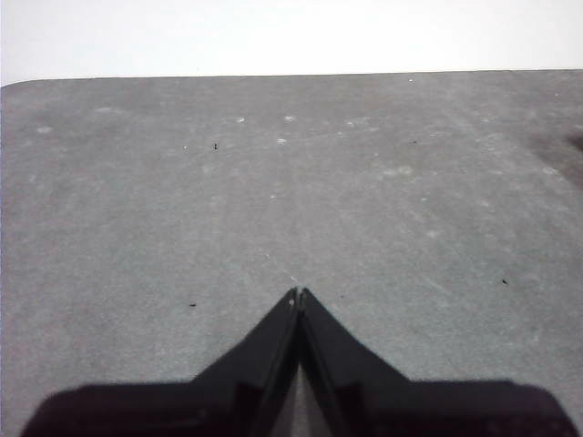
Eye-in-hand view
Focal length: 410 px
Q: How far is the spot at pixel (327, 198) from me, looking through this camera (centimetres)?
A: about 38.4 cm
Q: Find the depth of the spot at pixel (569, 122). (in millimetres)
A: about 539 mm
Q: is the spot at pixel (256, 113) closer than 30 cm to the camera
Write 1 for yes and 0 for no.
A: 0
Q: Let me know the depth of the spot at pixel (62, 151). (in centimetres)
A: about 45.7 cm
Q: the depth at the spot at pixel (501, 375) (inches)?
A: about 9.2 in
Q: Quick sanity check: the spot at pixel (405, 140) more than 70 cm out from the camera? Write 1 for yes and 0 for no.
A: 0
